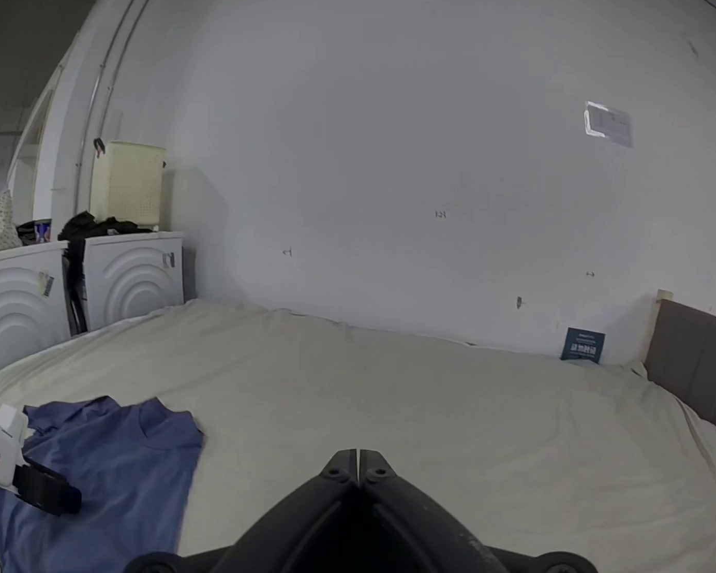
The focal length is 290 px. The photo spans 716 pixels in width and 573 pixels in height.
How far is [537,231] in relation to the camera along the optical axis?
3.098 feet

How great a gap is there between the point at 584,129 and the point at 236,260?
65.40 inches

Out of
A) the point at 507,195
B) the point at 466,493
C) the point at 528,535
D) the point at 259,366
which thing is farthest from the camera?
the point at 507,195

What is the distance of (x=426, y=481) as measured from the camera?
0.348m

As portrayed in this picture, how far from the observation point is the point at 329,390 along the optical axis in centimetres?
59.6

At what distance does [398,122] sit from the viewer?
3.495 ft

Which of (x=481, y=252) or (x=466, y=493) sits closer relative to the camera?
(x=466, y=493)

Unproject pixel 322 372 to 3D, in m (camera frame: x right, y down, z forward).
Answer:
(-0.086, 0.206, 0.679)

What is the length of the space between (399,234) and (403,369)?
22.49 inches

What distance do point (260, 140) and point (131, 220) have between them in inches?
31.87

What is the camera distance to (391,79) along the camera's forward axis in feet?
3.427

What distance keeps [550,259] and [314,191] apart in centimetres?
97.9

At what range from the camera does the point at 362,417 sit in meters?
0.505

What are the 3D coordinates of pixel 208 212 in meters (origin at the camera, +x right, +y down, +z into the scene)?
(-0.800, -0.415, 1.441)

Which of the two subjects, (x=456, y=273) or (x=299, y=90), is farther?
(x=299, y=90)

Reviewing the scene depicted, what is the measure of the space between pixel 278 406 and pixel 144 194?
1.500 metres

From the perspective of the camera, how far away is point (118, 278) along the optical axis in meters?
1.014

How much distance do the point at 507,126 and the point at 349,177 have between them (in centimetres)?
65.7

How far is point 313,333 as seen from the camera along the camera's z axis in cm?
95.9

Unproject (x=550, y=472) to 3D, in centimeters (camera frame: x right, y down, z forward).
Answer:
(31.5, 29.1, 34.1)

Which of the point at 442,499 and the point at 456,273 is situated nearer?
the point at 442,499

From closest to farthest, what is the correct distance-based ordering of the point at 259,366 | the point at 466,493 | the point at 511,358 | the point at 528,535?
the point at 528,535 < the point at 466,493 < the point at 259,366 < the point at 511,358

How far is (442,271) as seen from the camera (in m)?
1.081
